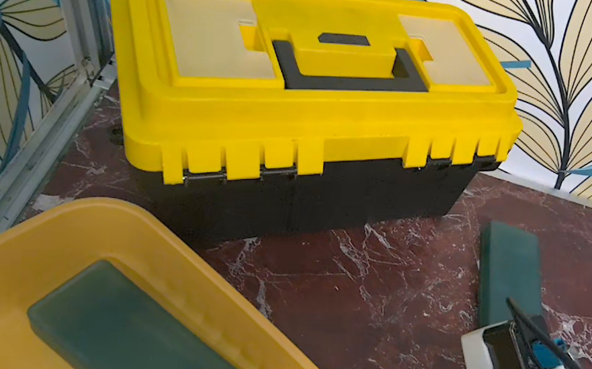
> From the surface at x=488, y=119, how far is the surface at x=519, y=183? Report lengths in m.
0.277 m
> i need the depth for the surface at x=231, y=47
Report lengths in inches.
14.9 in
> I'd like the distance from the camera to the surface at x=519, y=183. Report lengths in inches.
25.1 in
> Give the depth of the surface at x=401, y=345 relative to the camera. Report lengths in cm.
43.6 cm
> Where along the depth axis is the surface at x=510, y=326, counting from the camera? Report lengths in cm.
23.7 cm
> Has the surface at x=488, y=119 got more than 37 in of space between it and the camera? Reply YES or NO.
NO
